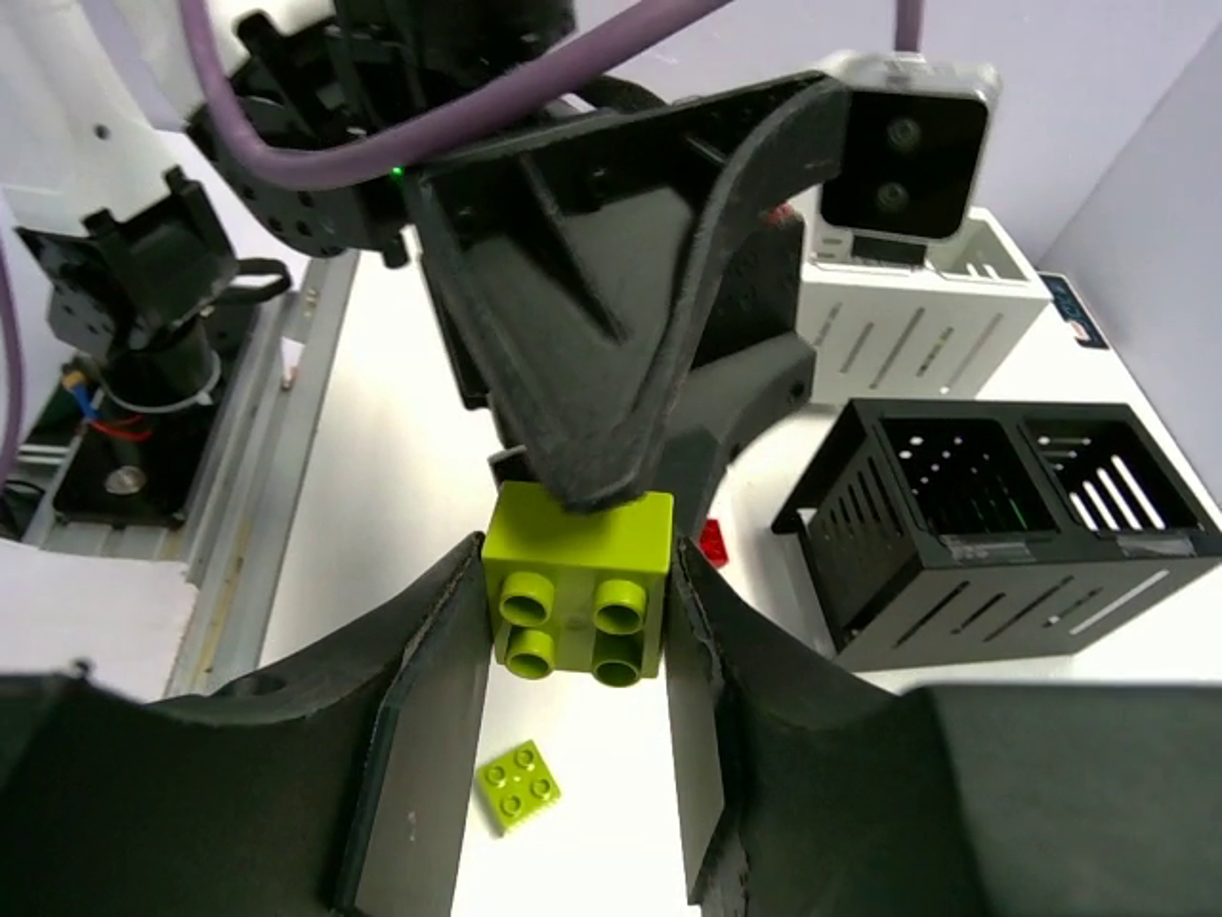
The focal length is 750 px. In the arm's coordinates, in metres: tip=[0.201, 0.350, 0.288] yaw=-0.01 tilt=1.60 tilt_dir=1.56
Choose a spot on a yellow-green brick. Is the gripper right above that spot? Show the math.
Yellow-green brick: pixel (575, 581)
Spot straight below the gripper: (580, 552)
Gap right in the picture ≈ -0.003 m
Gap up in the picture ≈ -0.017 m
Picture right, in the arm's axes = (cos(yaw), sin(yaw)) = (cos(-0.01), sin(-0.01)) = (1.000, -0.010)
Picture up, in the arm's axes = (-sin(yaw), cos(yaw)) = (0.010, 1.000)
Move = gap right * picture right + gap up * picture up = -0.003 * (1.000, -0.010) + (-0.017) * (0.010, 1.000) = (-0.003, -0.017) m
Goal = tip + move = (0.201, 0.350) + (-0.003, -0.017) = (0.198, 0.333) m
Distance to move = sqrt((-0.003)^2 + (-0.017)^2) = 0.017 m
Lined up (within 0.02 m)? 0.017 < 0.02, so yes
